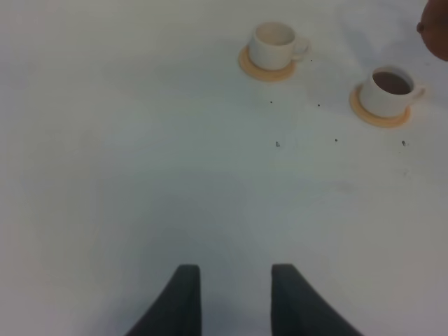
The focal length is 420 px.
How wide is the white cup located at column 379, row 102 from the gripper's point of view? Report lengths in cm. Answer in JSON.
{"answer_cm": 5.3}
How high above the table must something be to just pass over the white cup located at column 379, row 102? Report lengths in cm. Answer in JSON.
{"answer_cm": 3.6}
